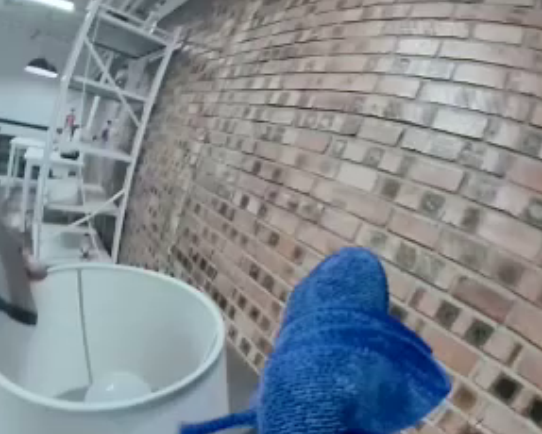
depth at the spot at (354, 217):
67.9 cm
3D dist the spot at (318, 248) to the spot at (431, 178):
33.0 cm
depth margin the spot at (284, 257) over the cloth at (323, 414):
75.1 cm
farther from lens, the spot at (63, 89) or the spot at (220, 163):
the spot at (63, 89)
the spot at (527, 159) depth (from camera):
41.8 cm
